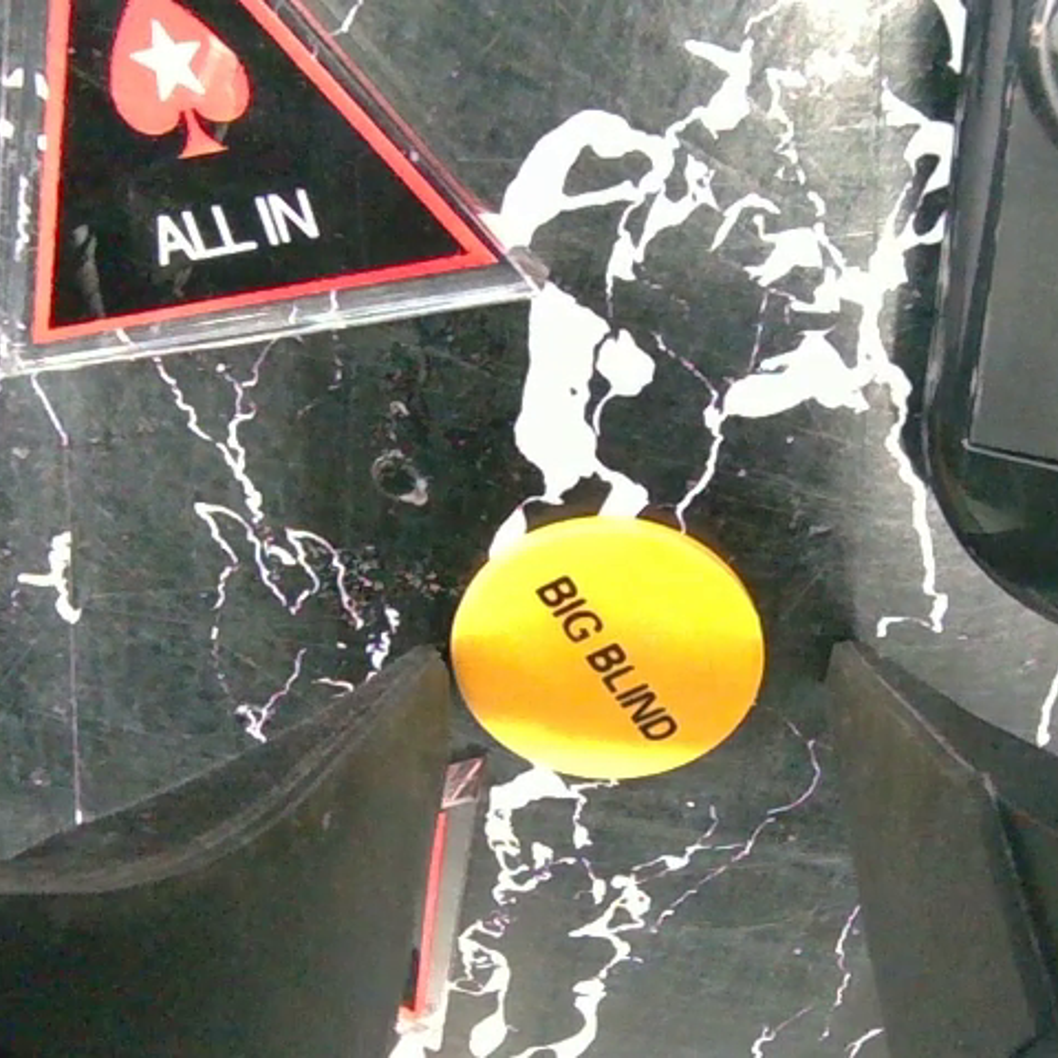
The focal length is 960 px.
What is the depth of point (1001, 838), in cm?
7.5
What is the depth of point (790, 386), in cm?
12.9
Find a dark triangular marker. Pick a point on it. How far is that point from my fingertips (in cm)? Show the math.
Where the fingertips would meet: at (639, 661), depth ≈ 14.9 cm
Dark triangular marker: at (239, 199), depth ≈ 11.0 cm
Forward = object depth - fingertip depth = 11.0 - 14.9 = -3.9 cm
Right of the fingertips ≈ -4.6 cm
Down from the fingertips ≈ -5.8 cm
Distance = √(forward² + right² + down²) = √((-3.9)² + (-4.6)² + (-5.8)²) = 8.4 cm
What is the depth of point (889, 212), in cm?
11.7
